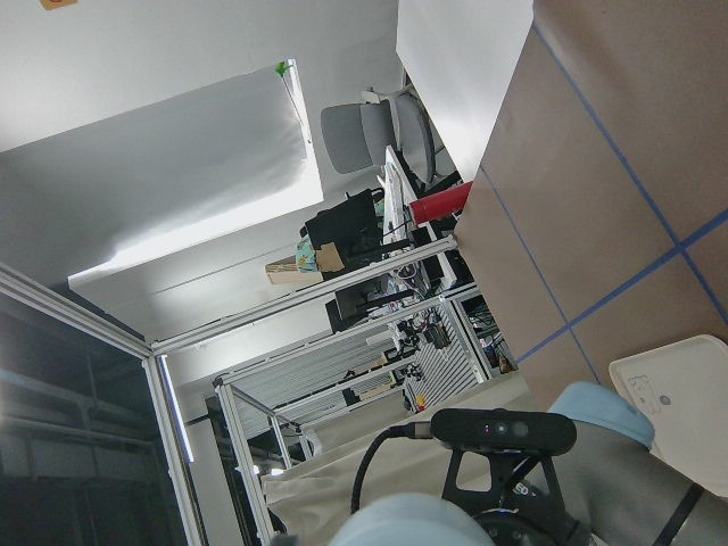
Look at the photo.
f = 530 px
Depth reading at the spot at x=561, y=184? 88.7 cm.
i need the depth for the spot at x=584, y=346 101.2 cm.
I want to know how far the spot at x=399, y=480 is from the camera. 186.2 cm.
